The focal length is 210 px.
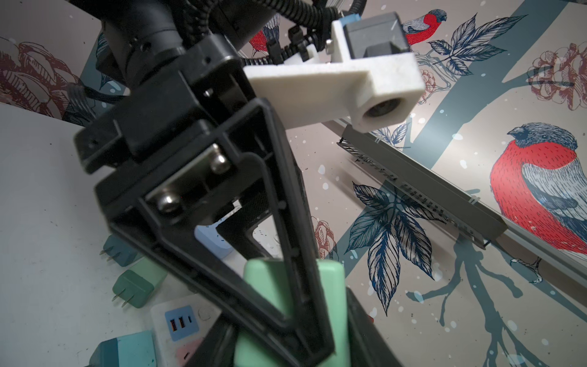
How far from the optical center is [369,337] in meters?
0.065

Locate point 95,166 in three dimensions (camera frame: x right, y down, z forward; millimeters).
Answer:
(-66, -4, 69)

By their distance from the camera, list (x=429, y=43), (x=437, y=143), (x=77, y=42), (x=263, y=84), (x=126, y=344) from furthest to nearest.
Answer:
(x=429, y=43) > (x=437, y=143) > (x=77, y=42) > (x=126, y=344) > (x=263, y=84)

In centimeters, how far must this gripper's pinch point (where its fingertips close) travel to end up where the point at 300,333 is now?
2.8

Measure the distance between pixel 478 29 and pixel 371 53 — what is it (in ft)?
2.661

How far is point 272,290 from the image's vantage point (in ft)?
0.250

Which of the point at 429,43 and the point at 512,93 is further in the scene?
the point at 429,43

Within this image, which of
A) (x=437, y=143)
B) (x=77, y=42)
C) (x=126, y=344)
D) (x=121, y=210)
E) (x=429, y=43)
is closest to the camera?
(x=121, y=210)

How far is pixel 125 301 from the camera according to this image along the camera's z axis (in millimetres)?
257

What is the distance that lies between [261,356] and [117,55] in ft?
0.506

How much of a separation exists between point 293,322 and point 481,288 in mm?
681

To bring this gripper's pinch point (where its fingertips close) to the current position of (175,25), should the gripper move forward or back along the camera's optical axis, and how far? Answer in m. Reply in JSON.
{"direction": "forward", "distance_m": 0.029}

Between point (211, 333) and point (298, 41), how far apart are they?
0.455 ft

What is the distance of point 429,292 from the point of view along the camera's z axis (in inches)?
22.14

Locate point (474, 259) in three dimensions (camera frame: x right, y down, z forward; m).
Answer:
(0.469, 0.192, 0.529)

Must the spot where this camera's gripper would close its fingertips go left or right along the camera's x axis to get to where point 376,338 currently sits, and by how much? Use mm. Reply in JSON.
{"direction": "right", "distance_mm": 27}

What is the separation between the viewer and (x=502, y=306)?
1.609 ft

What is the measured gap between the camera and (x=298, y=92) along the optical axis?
10.2 centimetres

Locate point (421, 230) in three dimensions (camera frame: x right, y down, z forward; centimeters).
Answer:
(37.3, 13.6, 59.6)

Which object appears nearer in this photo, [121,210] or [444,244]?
[121,210]

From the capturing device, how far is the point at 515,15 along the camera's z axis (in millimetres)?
573

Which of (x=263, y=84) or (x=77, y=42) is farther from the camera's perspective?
(x=77, y=42)

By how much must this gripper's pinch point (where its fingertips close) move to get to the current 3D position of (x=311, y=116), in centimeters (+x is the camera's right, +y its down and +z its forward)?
(1.2, -8.6, 2.6)

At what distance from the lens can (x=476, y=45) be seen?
606mm

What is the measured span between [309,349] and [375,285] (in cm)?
66.5

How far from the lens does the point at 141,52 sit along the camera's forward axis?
10.7cm

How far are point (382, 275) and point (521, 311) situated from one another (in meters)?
0.298
